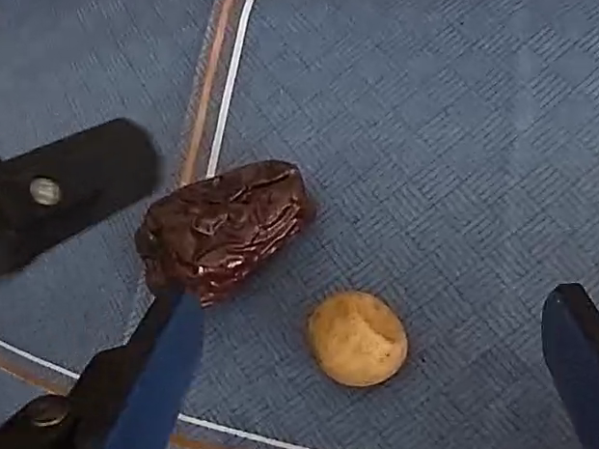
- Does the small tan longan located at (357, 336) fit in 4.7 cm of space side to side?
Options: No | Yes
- Yes
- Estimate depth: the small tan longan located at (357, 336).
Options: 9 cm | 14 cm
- 14 cm
